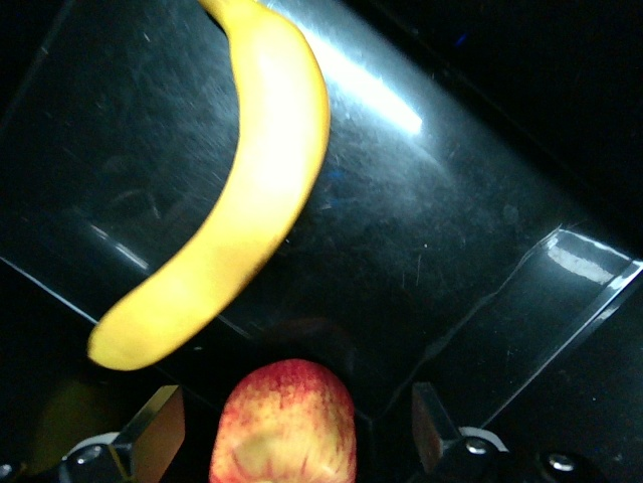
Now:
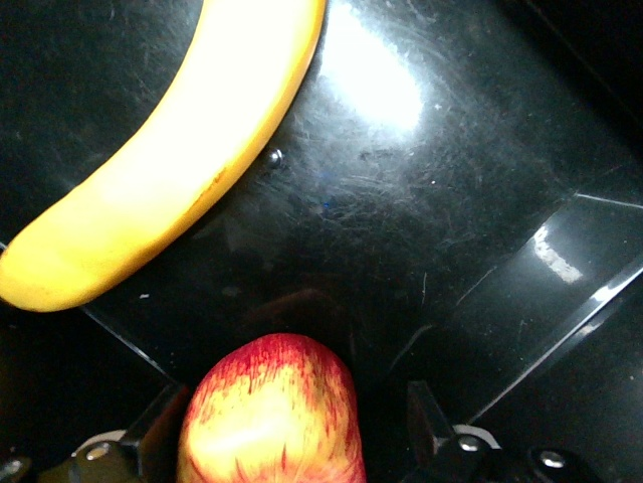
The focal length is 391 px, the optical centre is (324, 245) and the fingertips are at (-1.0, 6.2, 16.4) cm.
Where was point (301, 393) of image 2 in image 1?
[322, 417]
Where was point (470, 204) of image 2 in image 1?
[457, 261]
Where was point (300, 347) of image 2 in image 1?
[322, 377]
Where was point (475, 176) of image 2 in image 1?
[460, 239]
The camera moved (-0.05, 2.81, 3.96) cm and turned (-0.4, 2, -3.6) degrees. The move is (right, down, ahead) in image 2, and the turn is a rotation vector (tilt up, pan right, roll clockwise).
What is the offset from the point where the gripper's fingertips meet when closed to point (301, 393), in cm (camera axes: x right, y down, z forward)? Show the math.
In image 1: (322, 417)
Lens distortion: too large to triangulate
Estimated depth ≈ 12.7 cm
Right of the camera = (x − centre x) × depth ÷ focal length = (301 − 324) × 12.7 ÷ 391 = -0.7 cm
Down from the camera = (y − centre y) × depth ÷ focal length = (393 − 245) × 12.7 ÷ 391 = 4.8 cm
From the fingertips = (right, down, depth) − fingertips = (-0.7, 4.8, 12.7) − (-1.0, 6.2, 16.4) = (0.3, -1.4, -3.7) cm
Would closing now pinch that exact spot? maybe
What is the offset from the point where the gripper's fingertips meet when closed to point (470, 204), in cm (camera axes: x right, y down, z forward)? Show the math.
In image 1: (457, 261)
Lens distortion: small
Without the rotation = (457, 261) rotated by (0.4, -2, 3.6) degrees = (441, 266)
Shift in y = 266 − 204 = 62 px
Pixels from centre = 266 − 245 = 21 px
Depth = (focal length × move down − pixels from centre × move ahead) ÷ shift = (391 × 2.81 − 21 × 3.96) ÷ 62 = (1098.71 − 83.16) ÷ 62 = 1015.55 ÷ 62 = 16.4 cm
Right of the camera = (x − centre x) × depth ÷ focal length = (470 − 324) × 16.4 ÷ 391 = 6.1 cm
Down from the camera = (y − centre y) × depth ÷ focal length = (204 − 245) × 16.4 ÷ 391 = -1.7 cm
From the fingertips = (right, down, depth) − fingertips = (6.1, -1.7, 16.4) − (-1.0, 6.2, 16.4) = (7.1, -7.9, 0.0) cm
Would closing now pinch that exact spot? no
